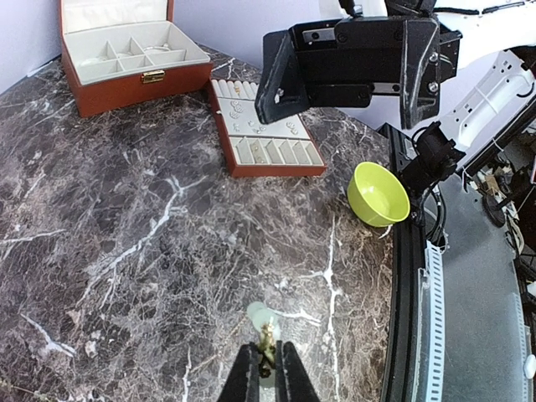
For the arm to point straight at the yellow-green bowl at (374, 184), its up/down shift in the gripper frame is 3.0 inches down.
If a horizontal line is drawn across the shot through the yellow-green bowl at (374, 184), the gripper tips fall below it.
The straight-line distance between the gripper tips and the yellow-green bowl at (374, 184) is 16.9 inches.
